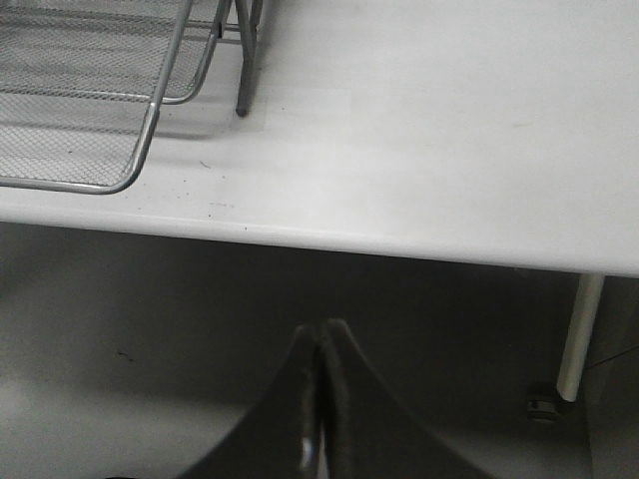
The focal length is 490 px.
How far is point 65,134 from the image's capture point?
1.438 ft

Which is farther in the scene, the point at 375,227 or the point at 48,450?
the point at 48,450

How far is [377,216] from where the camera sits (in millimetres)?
394

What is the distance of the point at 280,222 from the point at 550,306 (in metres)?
0.85

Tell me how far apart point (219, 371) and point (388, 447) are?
1.04 meters

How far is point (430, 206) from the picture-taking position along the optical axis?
1.302 feet

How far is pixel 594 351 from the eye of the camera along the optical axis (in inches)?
33.79

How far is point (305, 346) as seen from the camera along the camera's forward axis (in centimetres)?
9.8

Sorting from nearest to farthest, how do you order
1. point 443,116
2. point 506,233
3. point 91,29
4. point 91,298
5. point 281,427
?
1. point 281,427
2. point 506,233
3. point 443,116
4. point 91,29
5. point 91,298

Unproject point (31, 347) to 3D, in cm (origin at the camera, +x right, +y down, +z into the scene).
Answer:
(-63.2, 26.6, 110.0)

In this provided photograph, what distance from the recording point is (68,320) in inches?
44.10

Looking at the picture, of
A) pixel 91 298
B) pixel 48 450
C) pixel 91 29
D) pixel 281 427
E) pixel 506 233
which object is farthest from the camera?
pixel 91 298

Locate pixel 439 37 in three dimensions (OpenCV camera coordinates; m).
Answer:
(0.119, -0.185, 0.479)

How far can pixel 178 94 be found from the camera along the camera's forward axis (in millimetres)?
399

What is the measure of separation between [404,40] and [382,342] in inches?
27.92

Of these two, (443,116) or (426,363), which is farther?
(426,363)

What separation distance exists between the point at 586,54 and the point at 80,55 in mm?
478

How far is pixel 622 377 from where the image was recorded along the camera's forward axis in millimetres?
775

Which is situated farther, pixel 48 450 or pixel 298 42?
pixel 48 450

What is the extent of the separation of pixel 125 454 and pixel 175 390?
0.15 meters

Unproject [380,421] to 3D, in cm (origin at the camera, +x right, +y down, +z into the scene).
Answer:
(0.9, 2.8, 7.2)

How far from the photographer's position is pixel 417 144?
424mm

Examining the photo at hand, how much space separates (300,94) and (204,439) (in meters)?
0.80
